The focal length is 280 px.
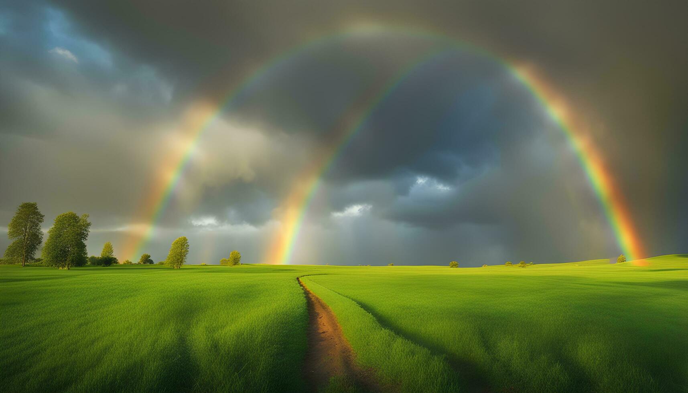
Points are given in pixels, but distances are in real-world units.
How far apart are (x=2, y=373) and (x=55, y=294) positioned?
55.4 ft

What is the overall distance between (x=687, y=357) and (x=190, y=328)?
21914 millimetres

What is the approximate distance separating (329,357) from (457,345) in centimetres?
562

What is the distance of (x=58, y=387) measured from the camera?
8258 millimetres

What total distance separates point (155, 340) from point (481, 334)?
14889 millimetres

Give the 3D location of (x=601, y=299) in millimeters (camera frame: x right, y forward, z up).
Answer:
(21978, 23766, -8795)

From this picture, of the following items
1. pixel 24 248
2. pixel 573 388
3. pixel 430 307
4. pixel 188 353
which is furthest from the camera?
pixel 24 248

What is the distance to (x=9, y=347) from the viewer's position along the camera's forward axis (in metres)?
10.8

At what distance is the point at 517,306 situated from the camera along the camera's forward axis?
808 inches

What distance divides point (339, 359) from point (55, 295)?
2352cm

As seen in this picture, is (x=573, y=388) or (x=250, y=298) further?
(x=250, y=298)

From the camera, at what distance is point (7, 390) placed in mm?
7980

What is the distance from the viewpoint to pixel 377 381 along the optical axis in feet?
30.6

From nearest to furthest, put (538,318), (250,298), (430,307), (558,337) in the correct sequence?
(558,337), (538,318), (430,307), (250,298)

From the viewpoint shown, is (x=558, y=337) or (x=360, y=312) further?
(x=360, y=312)

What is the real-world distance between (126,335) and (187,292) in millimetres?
12346

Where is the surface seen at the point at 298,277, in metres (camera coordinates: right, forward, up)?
(-9.12, 55.44, -16.20)

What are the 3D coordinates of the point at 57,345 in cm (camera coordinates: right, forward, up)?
(-1151, 1119, -598)

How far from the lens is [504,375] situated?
9438mm

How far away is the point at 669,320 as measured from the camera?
16.7 metres

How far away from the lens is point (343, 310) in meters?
19.4

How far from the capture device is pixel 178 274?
171 ft

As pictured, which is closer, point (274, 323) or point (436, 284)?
point (274, 323)
